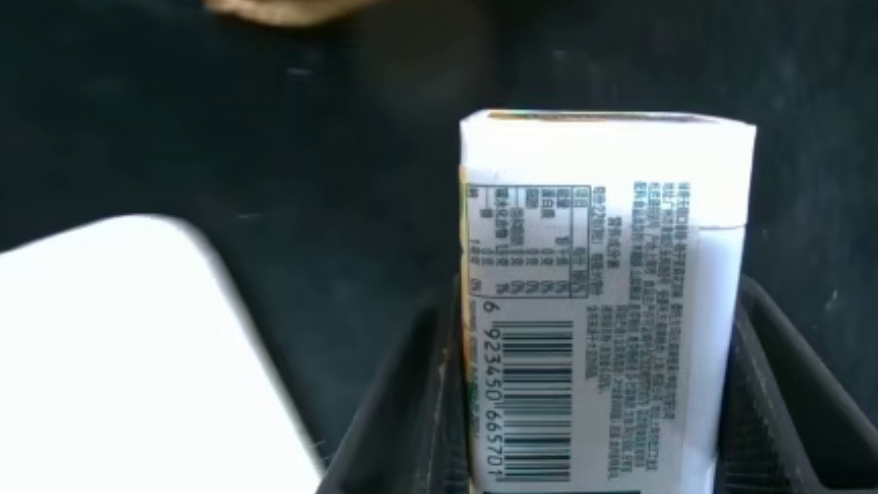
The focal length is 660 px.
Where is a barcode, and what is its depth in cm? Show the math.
Pixel: (533, 403)
Endpoints: (498, 401), (572, 401)
Apparent size = 572 - 498 = 74 px
True size ~ 1.1 cm
Depth = focal length * true size / apparent size = 660 * 1.1 / 74 = 9.8 cm
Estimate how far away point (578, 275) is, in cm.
9.2
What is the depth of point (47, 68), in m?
0.147
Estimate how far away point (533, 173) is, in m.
0.088
